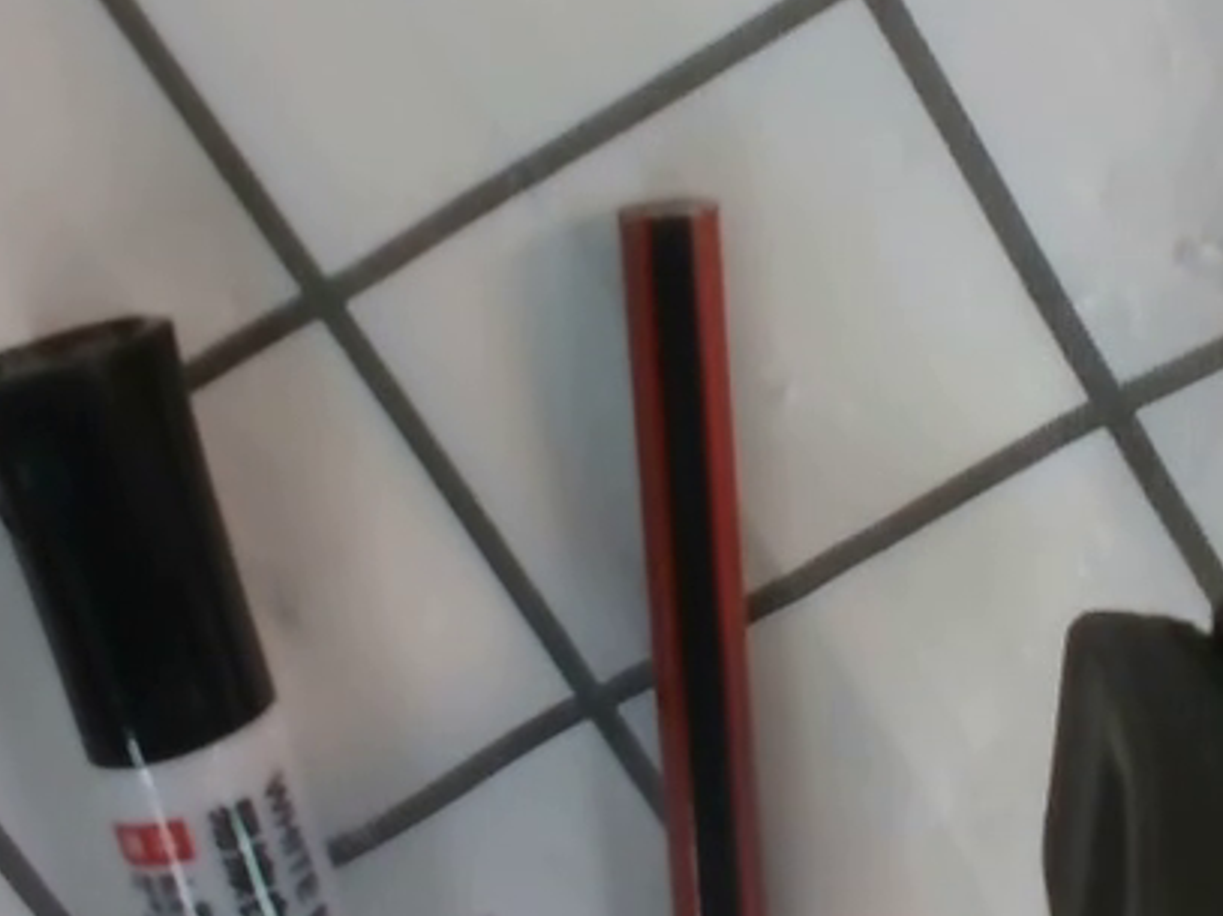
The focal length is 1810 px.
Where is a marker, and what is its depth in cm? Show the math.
Position in the image: (82, 430)
Opposite edges: (85, 744), (272, 689)
Span in the image = sqrt((272 - 85)^2 + (744 - 689)^2) = 195 px
Physical span: about 1.4 cm
Distance = focal length * physical span / span in the image = 1810 * 1.4 / 195 = 13.0 cm
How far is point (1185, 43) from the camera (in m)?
0.13
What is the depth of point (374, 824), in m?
0.15
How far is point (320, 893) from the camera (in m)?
0.14
